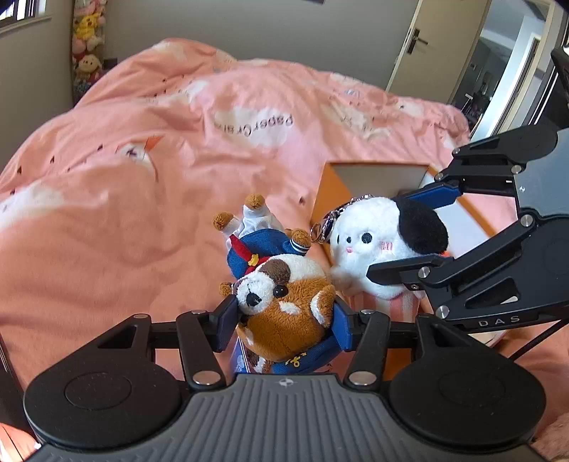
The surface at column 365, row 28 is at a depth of 156 centimeters.
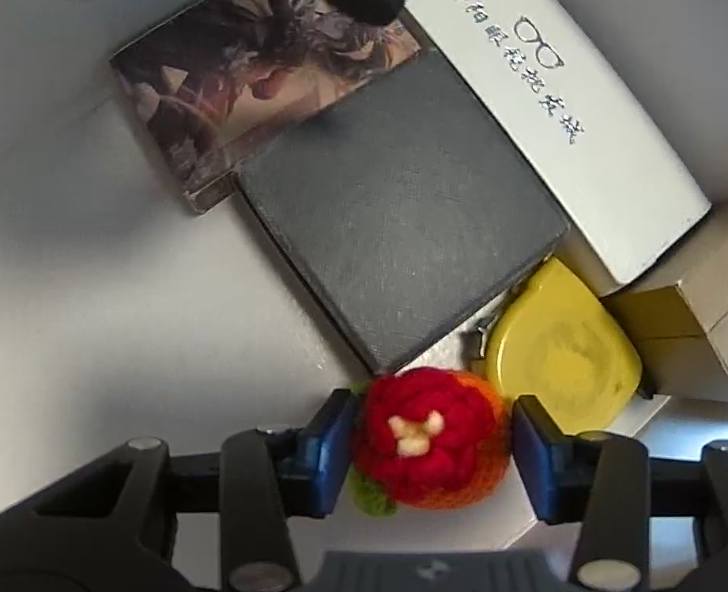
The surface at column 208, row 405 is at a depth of 19 centimeters.
